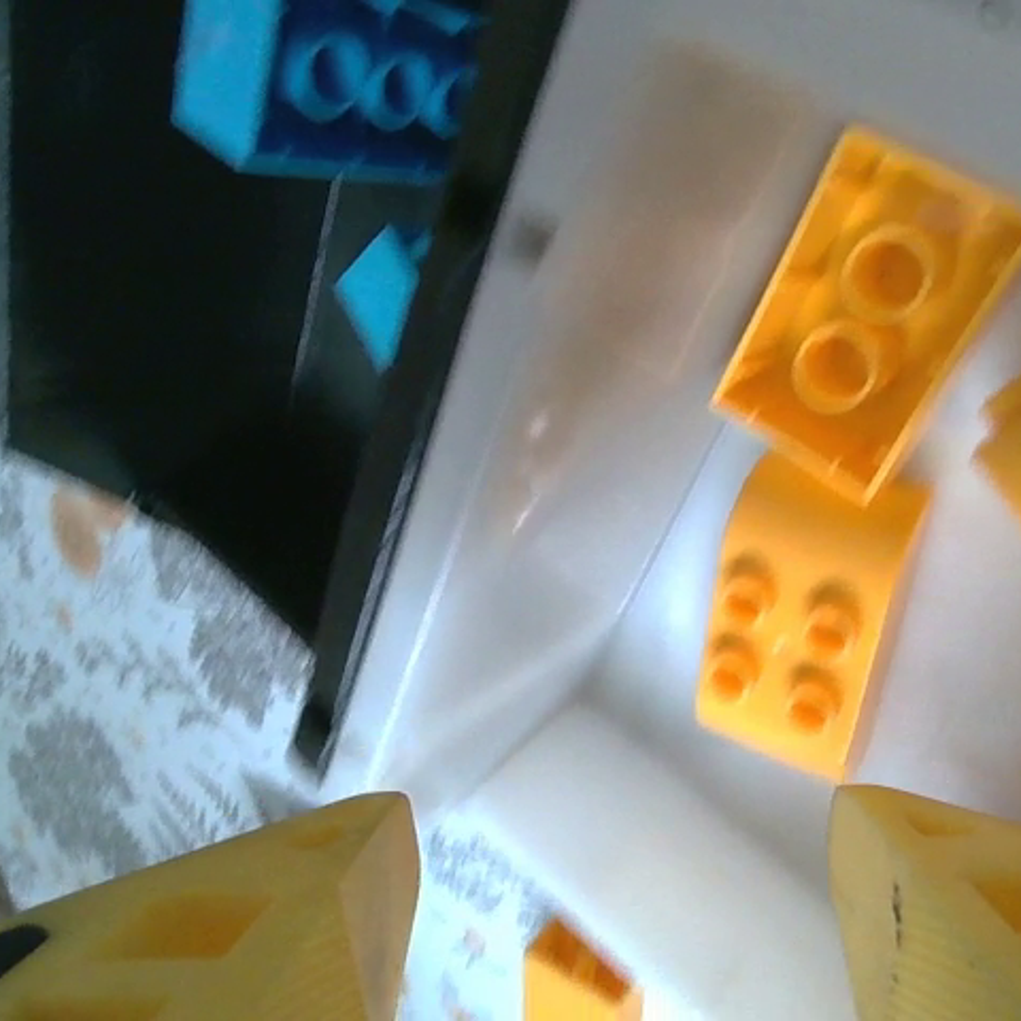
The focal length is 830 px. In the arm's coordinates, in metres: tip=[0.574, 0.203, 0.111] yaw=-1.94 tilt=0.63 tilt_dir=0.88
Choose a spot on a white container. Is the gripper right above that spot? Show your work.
White container: pixel (562, 488)
Going straight down, the gripper lands at: (828, 633)
Error right in the picture ~ -0.030 m
Error up in the picture ~ 0.030 m
Picture right, in the arm's axes = (cos(yaw), sin(yaw)) = (cos(-1.94), sin(-1.94)) = (-0.361, -0.933)
Picture up, in the arm's axes = (-sin(yaw), cos(yaw)) = (0.933, -0.361)
Move = error right * picture right + error up * picture up = -0.030 * (-0.361, -0.933) + 0.030 * (0.933, -0.361) = (0.039, 0.017) m
Target = tip + move = (0.574, 0.203) + (0.039, 0.017) = (0.613, 0.220) m
Distance to move = sqrt(0.039**2 + 0.017**2) = 0.043 m
Lined up (within 0.02 m)? 0.043 >= 0.02, so no
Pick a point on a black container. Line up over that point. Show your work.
Black container: pixel (162, 320)
Going straight down, the gripper lands at: (828, 633)
Error right in the picture ~ -0.152 m
Error up in the picture ~ 0.056 m
Picture right, in the arm's axes = (cos(yaw), sin(yaw)) = (cos(-1.94), sin(-1.94)) = (-0.361, -0.933)
Picture up, in the arm's axes = (-sin(yaw), cos(yaw)) = (0.933, -0.361)
Move = error right * picture right + error up * picture up = -0.152 * (-0.361, -0.933) + 0.056 * (0.933, -0.361) = (0.107, 0.122) m
Target = tip + move = (0.574, 0.203) + (0.107, 0.122) = (0.681, 0.325) m
Distance to move = sqrt(0.107**2 + 0.122**2) = 0.162 m
Lined up already (within 0.02 m)? 0.162 >= 0.02, so no
